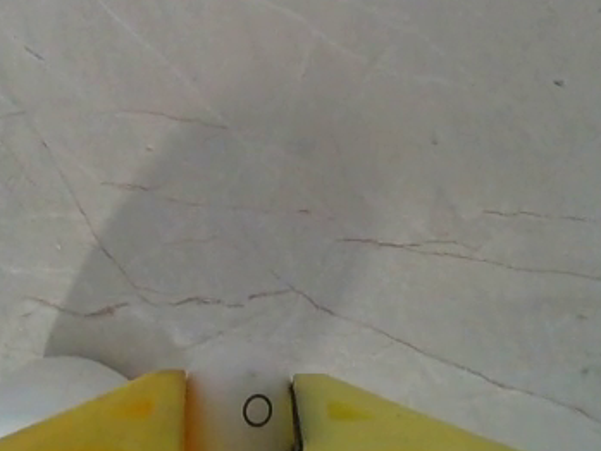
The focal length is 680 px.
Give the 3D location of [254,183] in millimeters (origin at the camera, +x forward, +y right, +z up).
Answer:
(138, -10, 9)

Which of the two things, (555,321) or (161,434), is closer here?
(161,434)

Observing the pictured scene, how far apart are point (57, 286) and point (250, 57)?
2.89 inches

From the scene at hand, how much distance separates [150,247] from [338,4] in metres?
0.066

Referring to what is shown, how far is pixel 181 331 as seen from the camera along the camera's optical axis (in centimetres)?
15.3

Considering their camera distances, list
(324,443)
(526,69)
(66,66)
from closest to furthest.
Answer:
(324,443)
(526,69)
(66,66)

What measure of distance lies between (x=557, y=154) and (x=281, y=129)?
5.0 centimetres

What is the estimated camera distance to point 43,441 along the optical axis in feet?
0.235

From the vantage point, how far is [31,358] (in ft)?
0.549

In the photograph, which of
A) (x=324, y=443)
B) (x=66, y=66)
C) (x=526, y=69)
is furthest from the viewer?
(x=66, y=66)

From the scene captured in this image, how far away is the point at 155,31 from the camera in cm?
13.3

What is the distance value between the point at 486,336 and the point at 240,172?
2.26 inches

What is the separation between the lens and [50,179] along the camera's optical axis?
5.90 inches

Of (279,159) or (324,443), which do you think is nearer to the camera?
(324,443)

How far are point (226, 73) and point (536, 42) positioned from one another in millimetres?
57

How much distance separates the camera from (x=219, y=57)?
13.1 cm

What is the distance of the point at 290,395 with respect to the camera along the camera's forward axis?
3.40 inches

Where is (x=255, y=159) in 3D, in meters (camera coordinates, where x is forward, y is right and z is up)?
(0.136, -0.009, 0.013)

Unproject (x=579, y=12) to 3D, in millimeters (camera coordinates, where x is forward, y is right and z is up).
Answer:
(115, 46, 36)

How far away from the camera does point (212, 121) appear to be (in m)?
0.136

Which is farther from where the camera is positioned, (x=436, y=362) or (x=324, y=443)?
(x=436, y=362)

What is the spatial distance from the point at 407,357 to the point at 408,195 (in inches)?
1.33

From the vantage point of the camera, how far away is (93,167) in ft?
0.480
